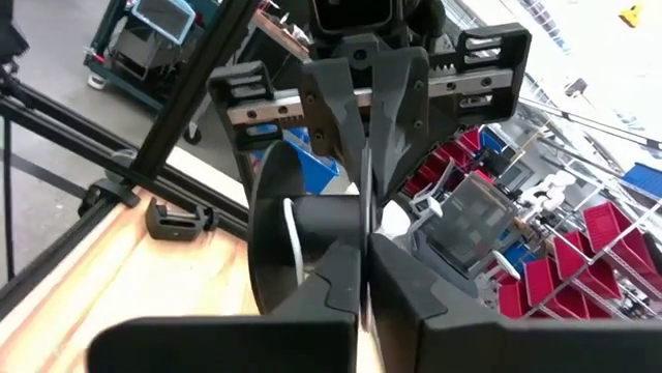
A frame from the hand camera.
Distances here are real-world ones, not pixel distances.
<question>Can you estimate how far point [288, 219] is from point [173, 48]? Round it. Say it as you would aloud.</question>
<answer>One hundred four inches.</answer>
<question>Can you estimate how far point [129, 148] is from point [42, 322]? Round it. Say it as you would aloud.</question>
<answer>Thirteen inches.</answer>
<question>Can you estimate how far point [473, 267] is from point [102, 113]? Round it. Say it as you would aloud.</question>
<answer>One hundred five inches.</answer>
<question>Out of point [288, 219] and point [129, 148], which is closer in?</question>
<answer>Point [288, 219].</answer>
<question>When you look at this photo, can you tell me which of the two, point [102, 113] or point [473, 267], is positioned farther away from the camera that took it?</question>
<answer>Point [473, 267].</answer>
